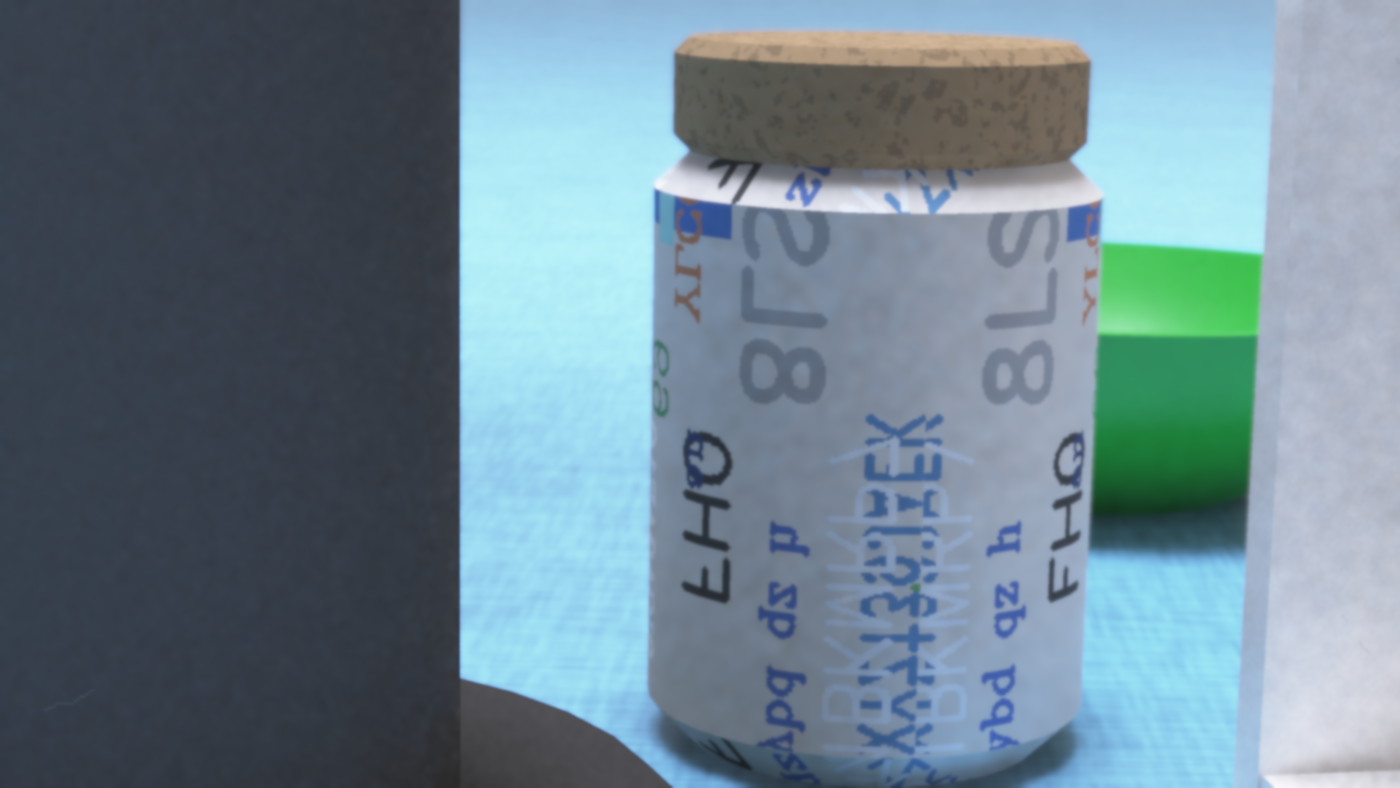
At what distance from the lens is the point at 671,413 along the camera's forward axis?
13.47 inches

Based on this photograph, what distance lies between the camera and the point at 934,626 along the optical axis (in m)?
0.33

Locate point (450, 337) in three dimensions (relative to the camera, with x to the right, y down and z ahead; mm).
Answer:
(-21, -5, 216)

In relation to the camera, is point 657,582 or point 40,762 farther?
point 657,582

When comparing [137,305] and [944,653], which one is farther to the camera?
[944,653]

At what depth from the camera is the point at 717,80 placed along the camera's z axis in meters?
0.33

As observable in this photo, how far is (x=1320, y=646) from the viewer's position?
1.050 ft

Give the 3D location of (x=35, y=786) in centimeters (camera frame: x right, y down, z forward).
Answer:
(-4.9, 2.9, 19.1)

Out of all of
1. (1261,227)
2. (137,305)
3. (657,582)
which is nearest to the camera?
(137,305)

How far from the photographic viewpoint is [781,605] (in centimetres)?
33.2

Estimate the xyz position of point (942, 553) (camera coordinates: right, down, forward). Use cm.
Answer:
(3.1, 2.0, 32.9)

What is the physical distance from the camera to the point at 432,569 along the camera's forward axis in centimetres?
21.2

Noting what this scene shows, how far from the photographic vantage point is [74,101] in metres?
0.18

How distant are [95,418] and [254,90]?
0.03m

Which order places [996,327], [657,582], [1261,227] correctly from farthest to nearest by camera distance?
1. [1261,227]
2. [657,582]
3. [996,327]

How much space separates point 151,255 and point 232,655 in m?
0.03

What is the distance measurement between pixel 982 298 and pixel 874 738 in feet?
0.19

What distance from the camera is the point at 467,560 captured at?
0.46m

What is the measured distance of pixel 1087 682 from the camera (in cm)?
38.8

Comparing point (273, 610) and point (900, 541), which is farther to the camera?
point (900, 541)

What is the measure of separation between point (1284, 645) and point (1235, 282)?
26.4 centimetres

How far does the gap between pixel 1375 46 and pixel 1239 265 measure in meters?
0.27

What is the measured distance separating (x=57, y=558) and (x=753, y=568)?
15.5cm
